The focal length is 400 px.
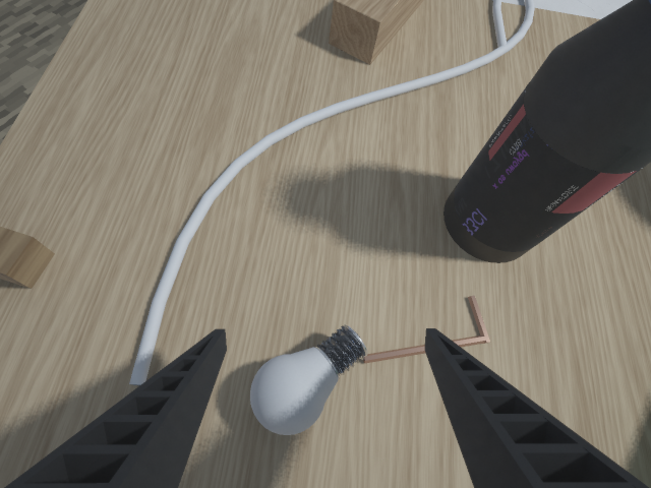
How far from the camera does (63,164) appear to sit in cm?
21.2

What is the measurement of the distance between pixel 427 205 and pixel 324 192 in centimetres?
5.9

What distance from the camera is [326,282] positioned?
7.81 inches

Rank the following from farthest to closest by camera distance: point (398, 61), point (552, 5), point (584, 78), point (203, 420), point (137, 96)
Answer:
point (552, 5) → point (398, 61) → point (137, 96) → point (203, 420) → point (584, 78)

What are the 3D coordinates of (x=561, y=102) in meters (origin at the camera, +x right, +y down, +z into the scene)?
(0.078, -0.047, 0.130)

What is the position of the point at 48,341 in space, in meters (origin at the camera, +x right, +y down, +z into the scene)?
(-0.122, 0.043, 0.174)

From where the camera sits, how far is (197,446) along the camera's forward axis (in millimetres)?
163

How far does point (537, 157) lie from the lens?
146 mm

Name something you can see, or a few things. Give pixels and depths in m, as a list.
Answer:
- block (21, 257): 0.172 m
- bottle (560, 140): 0.136 m
- hex key (419, 349): 0.185 m
- bulb (303, 382): 0.149 m

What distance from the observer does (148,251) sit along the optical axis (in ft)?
0.64

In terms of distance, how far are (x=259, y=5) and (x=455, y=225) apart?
0.690ft

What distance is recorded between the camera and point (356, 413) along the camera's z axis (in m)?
0.17

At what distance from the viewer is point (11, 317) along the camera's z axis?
0.580ft

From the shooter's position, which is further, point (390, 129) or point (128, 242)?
point (390, 129)

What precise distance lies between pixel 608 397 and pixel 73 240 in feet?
0.88

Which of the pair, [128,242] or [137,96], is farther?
[137,96]

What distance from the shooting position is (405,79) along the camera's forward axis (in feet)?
0.87

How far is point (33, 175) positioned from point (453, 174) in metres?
0.23
